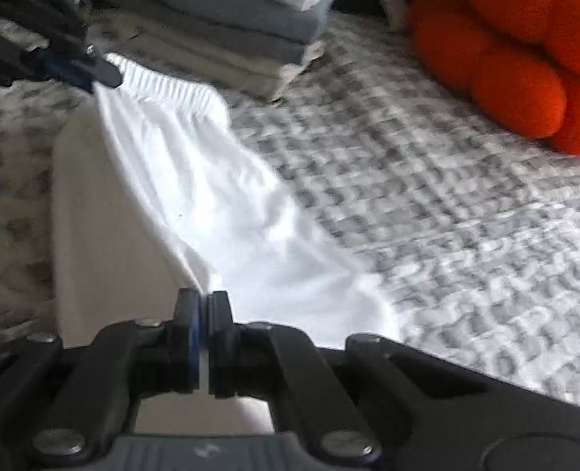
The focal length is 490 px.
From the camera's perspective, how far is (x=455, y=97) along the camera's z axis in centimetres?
61.4

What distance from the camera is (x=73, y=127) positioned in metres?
0.306

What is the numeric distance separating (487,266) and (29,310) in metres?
0.317

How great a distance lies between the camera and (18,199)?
0.284 metres

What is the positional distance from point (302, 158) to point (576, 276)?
10.57 inches

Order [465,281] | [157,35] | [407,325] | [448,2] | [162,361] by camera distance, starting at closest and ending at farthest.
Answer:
[162,361] → [407,325] → [465,281] → [157,35] → [448,2]

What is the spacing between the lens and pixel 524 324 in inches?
12.65

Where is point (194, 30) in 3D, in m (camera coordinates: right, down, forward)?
(-0.087, -0.195, 0.433)

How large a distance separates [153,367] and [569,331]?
34.6 centimetres

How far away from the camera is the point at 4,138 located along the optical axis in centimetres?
32.0

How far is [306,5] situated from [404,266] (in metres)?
0.236

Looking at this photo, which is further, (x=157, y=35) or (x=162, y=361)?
(x=157, y=35)

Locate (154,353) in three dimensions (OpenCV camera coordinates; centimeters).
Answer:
(-2.6, 2.4, 9.2)

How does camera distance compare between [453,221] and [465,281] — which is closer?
[465,281]

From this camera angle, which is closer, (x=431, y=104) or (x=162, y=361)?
(x=162, y=361)

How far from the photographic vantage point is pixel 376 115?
0.489 m

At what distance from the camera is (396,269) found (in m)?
0.327

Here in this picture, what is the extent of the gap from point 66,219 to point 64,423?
8.73 inches

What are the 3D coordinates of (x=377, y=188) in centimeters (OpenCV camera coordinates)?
(7.5, -3.9, 41.6)

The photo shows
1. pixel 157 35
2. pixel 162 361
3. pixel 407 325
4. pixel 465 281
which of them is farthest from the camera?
pixel 157 35

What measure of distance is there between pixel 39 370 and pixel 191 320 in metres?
0.040

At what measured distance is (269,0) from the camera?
0.403 meters

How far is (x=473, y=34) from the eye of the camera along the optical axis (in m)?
0.590
